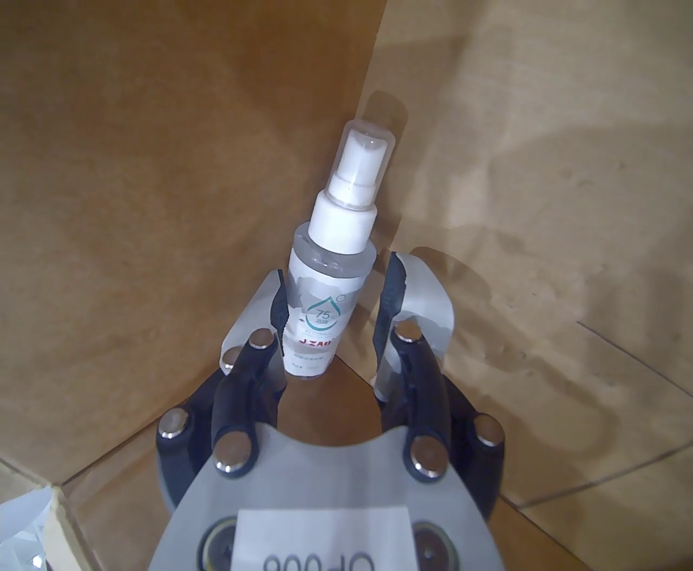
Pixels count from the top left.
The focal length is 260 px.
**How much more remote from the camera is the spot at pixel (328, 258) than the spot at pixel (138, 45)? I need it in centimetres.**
6.3

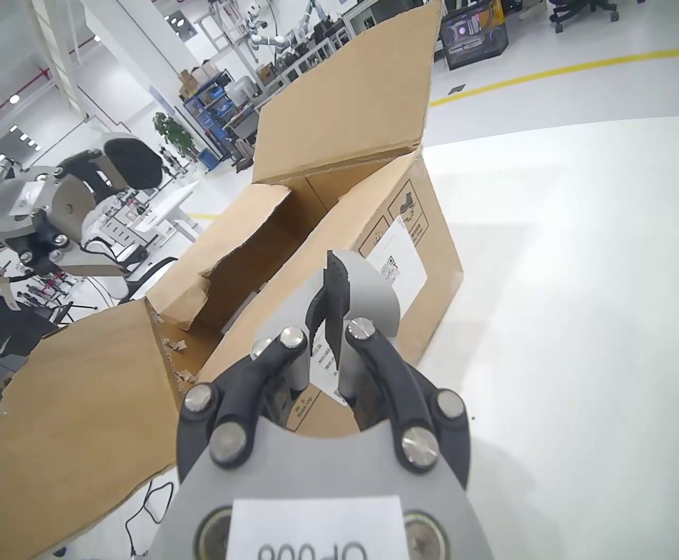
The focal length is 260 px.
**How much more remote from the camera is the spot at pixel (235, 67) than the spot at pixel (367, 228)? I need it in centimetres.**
502.1

